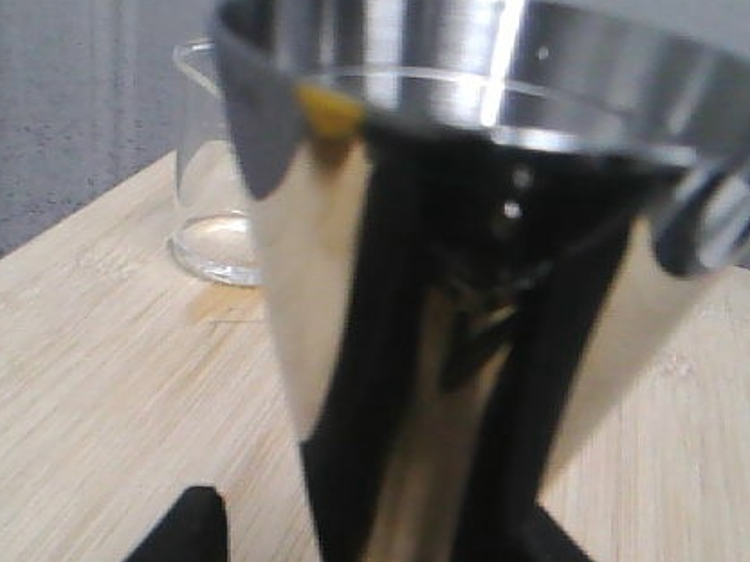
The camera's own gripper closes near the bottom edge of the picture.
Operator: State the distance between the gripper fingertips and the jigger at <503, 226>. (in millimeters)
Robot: 72 millimeters.
